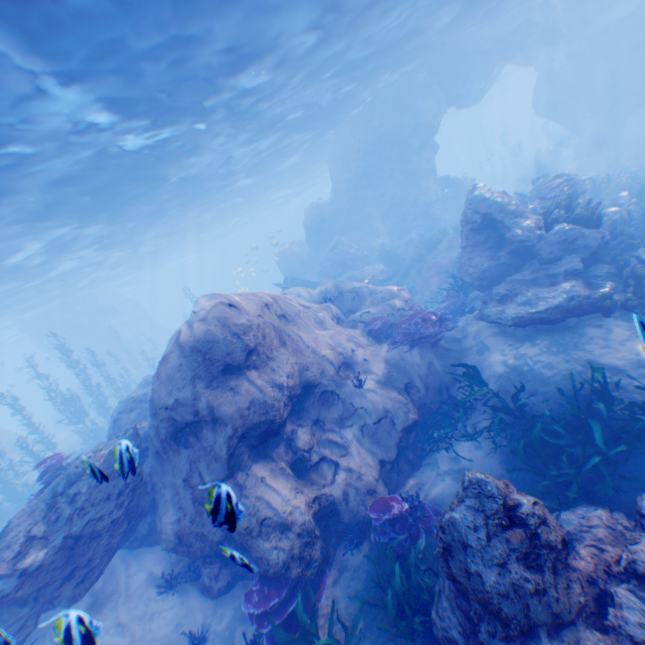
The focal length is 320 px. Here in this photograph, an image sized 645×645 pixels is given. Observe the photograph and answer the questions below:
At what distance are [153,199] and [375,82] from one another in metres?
16.5

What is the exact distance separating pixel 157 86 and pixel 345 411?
12.6 metres

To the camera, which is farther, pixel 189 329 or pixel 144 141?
pixel 144 141

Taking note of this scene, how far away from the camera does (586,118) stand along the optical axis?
2512cm

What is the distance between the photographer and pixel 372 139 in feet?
84.2

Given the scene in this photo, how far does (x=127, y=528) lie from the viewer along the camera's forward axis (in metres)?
7.81

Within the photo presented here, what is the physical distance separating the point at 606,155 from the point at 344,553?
3555 centimetres

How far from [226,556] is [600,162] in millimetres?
33660

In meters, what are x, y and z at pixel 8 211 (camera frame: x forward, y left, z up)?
(14.00, 13.63, 4.83)

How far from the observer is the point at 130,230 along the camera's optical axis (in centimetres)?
2511

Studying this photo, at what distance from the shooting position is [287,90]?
1620cm

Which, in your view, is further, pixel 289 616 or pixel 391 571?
pixel 289 616

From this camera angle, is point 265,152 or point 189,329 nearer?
point 189,329

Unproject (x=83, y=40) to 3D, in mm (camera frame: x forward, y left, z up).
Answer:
(8250, 6123, 7206)

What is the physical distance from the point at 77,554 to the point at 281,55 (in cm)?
1729

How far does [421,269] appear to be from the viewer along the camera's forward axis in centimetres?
2081

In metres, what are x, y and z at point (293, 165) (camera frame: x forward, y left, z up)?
(31.47, 2.80, 15.29)

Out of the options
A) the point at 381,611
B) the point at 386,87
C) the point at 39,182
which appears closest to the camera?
the point at 381,611

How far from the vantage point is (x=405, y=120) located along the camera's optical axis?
2505cm

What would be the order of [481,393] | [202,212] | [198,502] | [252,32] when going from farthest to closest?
[202,212]
[252,32]
[481,393]
[198,502]

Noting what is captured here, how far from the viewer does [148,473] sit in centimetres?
876

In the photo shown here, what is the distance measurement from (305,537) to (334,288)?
398 inches

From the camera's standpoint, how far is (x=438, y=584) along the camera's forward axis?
470cm
